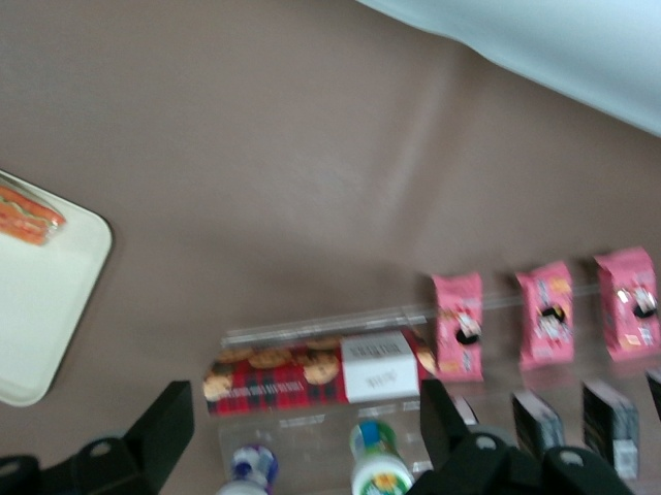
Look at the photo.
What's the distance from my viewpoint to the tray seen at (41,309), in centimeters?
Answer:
50.4 cm
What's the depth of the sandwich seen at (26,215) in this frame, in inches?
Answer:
19.1 in
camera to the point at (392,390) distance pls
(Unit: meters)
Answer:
0.410 m
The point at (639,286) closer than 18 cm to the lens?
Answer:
no
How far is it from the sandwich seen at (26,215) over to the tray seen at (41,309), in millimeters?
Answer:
122 mm
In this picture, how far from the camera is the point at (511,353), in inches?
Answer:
20.5 in
